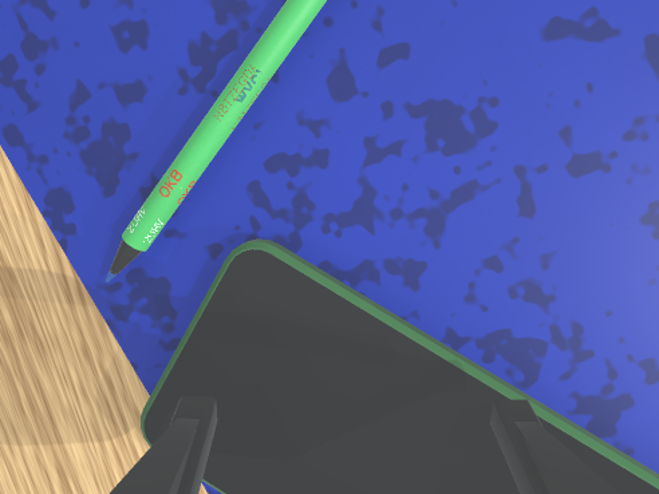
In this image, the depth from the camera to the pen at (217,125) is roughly 156 millimeters.
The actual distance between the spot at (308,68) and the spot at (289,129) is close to 17 millimeters.
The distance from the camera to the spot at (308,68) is 159 millimeters.
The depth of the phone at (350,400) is 163 millimeters.
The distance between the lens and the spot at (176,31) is 162 millimeters.
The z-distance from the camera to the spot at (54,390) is 186 millimeters.
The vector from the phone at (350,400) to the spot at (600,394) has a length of 70 millimeters.
